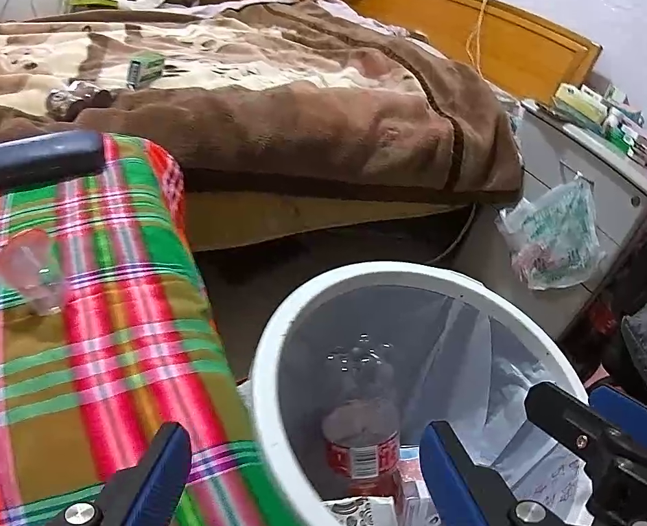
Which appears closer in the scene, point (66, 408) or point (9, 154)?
point (66, 408)

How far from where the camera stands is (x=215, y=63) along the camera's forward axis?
3.022 feet

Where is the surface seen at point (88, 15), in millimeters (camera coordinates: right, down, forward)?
(-890, -1008, 1258)

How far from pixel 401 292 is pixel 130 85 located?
677mm

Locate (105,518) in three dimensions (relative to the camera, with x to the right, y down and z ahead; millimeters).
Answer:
(-43, 49, 64)

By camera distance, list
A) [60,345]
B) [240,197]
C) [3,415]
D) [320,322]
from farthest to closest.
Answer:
[240,197] → [320,322] → [60,345] → [3,415]

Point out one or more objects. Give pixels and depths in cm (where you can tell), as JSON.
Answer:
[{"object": "clear plastic cup", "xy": [33, 269]}, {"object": "brown blanket", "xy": [245, 111], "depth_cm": 64.2}, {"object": "plaid cloth", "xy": [40, 386], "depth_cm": 17.5}, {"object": "white lined trash bin", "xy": [287, 331], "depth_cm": 24.1}, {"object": "clear Coke bottle", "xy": [362, 448]}, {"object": "dark glasses case", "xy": [33, 159]}]

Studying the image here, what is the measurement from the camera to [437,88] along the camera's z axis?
3.235 feet

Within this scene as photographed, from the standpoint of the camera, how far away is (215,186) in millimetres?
645

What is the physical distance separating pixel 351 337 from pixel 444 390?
0.353ft

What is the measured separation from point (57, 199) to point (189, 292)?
157mm

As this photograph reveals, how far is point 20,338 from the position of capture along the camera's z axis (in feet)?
0.63

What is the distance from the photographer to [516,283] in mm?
1020

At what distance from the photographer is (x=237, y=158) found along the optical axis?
24.97 inches

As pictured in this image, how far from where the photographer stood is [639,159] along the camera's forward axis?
0.83m

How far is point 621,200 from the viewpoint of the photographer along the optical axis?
743 millimetres

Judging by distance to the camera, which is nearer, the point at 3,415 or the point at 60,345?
the point at 3,415

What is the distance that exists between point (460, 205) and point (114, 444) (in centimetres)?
95.3
